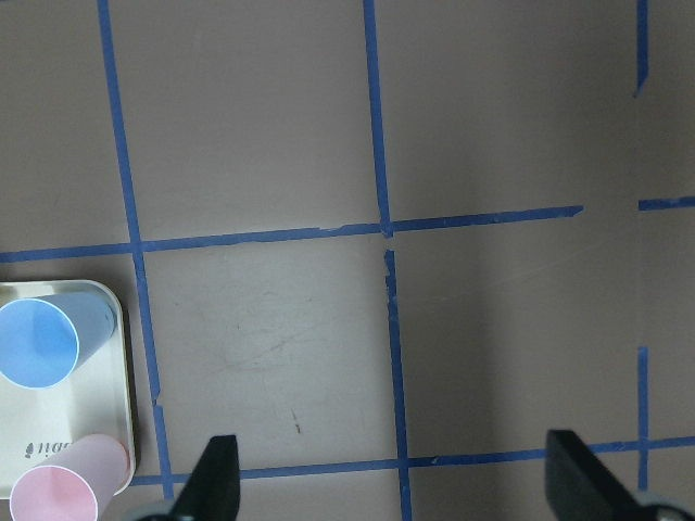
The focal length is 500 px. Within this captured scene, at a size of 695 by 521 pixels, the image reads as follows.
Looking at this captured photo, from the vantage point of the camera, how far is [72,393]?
0.503m

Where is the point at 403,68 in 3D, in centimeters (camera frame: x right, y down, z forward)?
(4.8, -17.7, 46.0)

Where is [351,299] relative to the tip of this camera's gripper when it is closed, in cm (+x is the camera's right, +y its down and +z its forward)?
(-1.2, -2.2, 32.8)

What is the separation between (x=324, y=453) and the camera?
509mm

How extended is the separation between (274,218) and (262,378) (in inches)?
6.25

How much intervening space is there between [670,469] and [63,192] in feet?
2.161

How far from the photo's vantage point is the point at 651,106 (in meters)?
0.461

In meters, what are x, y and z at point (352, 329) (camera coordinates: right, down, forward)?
(0.002, 0.065, 0.492)

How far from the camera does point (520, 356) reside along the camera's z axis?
1.620 feet

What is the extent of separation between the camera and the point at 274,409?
504 mm

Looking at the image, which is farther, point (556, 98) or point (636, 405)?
point (636, 405)

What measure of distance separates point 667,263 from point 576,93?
0.184 m

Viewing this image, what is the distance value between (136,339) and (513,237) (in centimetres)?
37.9

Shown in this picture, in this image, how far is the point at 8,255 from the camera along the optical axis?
48.7 centimetres

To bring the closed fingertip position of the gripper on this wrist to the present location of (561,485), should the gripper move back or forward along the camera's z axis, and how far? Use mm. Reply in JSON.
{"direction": "back", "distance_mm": 26}

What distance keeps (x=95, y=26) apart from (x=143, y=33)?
0.045 metres

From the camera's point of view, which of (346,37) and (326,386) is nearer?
(346,37)

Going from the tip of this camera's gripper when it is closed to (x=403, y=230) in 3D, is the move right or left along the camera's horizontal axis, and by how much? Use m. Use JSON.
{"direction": "right", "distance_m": 0.038}

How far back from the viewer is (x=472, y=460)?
0.508 metres

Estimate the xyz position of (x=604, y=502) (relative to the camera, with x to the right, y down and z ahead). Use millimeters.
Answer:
(56, 53, 111)

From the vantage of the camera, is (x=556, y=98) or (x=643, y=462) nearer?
(x=556, y=98)

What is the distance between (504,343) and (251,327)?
0.813 ft

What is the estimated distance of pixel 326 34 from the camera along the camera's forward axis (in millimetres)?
457

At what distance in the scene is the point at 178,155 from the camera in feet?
1.551

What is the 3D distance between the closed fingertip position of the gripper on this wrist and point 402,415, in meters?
0.358
